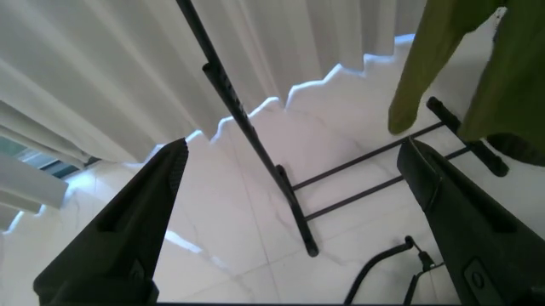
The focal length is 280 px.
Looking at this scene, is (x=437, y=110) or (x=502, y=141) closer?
(x=502, y=141)

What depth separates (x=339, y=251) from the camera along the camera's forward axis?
979mm

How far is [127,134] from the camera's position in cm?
132.6

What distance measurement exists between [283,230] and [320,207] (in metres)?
0.168

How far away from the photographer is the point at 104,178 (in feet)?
4.844

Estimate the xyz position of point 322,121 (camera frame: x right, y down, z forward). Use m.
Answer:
(0.242, -0.156, 1.293)

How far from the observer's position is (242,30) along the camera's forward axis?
1096mm

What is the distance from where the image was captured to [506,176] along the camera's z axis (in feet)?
3.114

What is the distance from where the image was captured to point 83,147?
1.338 meters

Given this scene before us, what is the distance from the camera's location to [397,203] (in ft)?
3.304

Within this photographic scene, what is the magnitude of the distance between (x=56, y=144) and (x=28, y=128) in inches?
5.26

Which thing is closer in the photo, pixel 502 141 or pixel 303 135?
pixel 502 141

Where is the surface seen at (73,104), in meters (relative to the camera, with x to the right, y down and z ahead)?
(-0.793, -0.204, 1.104)

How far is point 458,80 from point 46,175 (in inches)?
79.80

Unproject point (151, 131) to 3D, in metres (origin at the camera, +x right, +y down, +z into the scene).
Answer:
(-0.590, -0.115, 1.367)

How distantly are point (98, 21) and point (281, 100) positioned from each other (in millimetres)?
800

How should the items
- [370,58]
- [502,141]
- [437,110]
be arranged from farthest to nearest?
[370,58] > [437,110] > [502,141]

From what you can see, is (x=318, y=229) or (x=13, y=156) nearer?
(x=318, y=229)

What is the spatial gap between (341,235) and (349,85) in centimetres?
73.8

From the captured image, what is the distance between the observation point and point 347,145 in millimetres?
1190

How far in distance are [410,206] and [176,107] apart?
3.478 feet

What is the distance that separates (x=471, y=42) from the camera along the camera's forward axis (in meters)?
1.292

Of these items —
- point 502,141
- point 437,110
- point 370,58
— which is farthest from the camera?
point 370,58
